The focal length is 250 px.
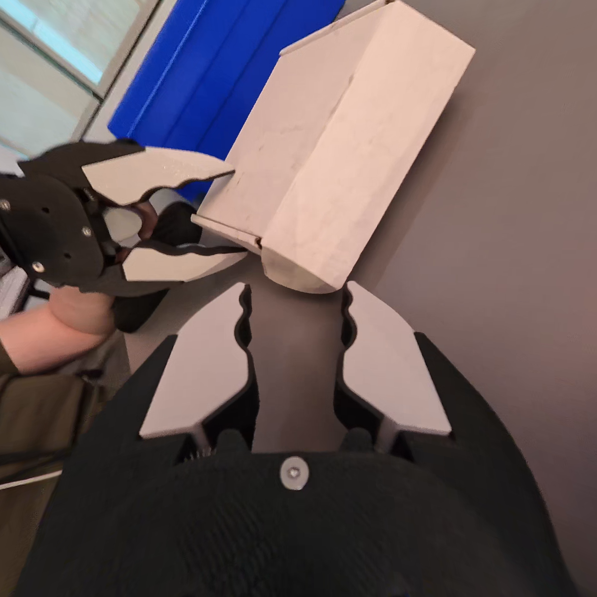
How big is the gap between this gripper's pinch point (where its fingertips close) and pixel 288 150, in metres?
0.082

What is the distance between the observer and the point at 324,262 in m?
0.138

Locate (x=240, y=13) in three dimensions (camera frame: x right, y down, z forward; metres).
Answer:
(-0.052, -0.255, 0.224)

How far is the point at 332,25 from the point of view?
15.8 cm

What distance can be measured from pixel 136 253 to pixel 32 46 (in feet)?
9.468

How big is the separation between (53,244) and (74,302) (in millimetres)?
214

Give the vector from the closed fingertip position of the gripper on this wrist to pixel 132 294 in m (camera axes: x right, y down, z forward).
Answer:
(-0.127, 0.004, 0.050)

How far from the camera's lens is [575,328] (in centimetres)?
9.6

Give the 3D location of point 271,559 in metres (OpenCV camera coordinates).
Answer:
(-0.004, 0.042, 0.040)

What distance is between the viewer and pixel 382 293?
146 mm

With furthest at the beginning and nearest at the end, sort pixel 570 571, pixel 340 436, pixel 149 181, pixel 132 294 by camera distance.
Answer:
1. pixel 132 294
2. pixel 149 181
3. pixel 340 436
4. pixel 570 571

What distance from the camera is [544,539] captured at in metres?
0.045

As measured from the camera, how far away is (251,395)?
0.244ft

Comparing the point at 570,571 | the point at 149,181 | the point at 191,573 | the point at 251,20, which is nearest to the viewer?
the point at 191,573

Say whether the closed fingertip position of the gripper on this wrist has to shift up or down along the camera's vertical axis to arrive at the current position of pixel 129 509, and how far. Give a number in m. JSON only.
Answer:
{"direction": "down", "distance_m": 0.045}

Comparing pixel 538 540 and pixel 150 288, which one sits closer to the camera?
pixel 538 540

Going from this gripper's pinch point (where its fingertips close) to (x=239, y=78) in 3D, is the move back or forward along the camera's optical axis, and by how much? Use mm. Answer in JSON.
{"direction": "forward", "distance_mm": 105}

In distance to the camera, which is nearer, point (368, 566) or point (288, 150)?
point (368, 566)

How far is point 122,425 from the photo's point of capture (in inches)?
2.46

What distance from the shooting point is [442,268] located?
132 millimetres

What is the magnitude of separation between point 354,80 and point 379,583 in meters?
0.183

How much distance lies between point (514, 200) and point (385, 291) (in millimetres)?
74

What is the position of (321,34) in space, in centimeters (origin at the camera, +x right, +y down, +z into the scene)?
(1.5, -17.5, 16.7)

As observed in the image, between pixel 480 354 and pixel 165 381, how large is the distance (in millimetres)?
126

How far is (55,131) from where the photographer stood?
1980mm

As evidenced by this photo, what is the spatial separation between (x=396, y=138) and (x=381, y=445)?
0.482 ft

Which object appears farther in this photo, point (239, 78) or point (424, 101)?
point (239, 78)
